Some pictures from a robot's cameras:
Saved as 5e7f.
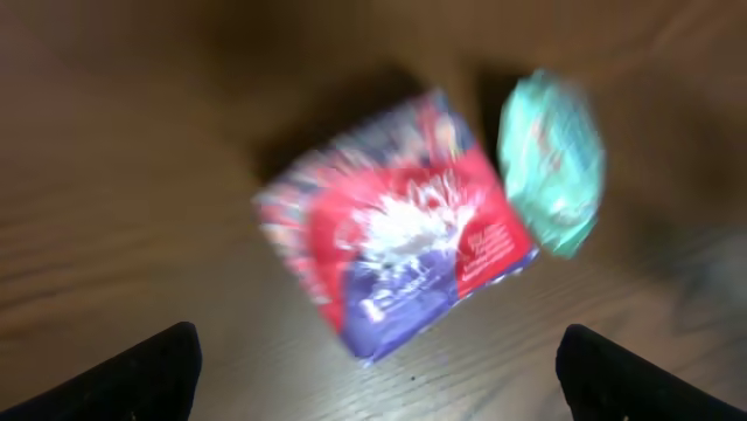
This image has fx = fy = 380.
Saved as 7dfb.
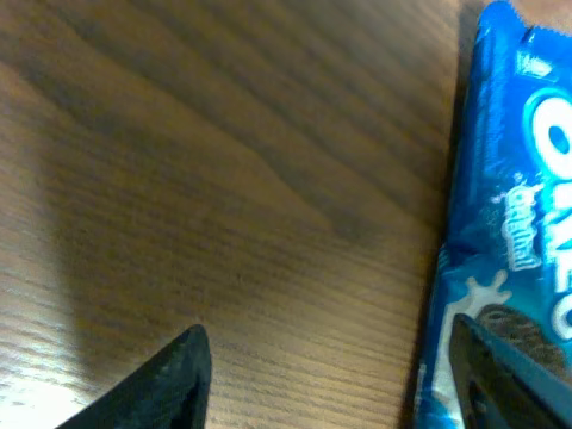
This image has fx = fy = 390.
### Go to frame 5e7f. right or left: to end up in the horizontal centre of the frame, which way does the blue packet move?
left

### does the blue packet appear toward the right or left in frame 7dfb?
right

